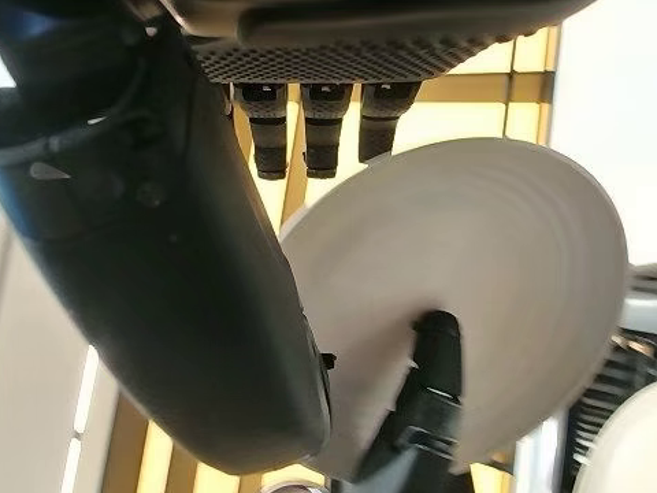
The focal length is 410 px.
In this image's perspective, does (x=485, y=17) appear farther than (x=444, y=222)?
No

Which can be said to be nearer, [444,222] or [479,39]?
[479,39]

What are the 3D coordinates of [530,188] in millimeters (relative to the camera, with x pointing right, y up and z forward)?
(80, 23, 176)

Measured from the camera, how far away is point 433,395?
0.580 feet

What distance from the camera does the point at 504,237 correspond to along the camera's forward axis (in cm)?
18.9

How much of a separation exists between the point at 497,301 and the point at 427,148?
8.8 cm

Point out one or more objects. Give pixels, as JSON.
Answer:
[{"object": "plate", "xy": [464, 258]}]

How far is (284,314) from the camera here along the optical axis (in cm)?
7.4

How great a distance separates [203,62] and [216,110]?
0.78 inches

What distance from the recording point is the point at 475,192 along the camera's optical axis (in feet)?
0.567

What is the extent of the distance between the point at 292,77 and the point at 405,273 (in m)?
0.118

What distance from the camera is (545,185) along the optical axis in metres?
0.177

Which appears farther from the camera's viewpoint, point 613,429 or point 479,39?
point 613,429

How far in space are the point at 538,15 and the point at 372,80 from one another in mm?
34

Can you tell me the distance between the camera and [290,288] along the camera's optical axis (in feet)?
0.251

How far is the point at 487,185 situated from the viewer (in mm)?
172

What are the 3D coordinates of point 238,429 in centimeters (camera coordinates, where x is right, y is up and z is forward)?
(-1.8, -3.6, 7.9)

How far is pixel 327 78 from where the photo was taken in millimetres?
83
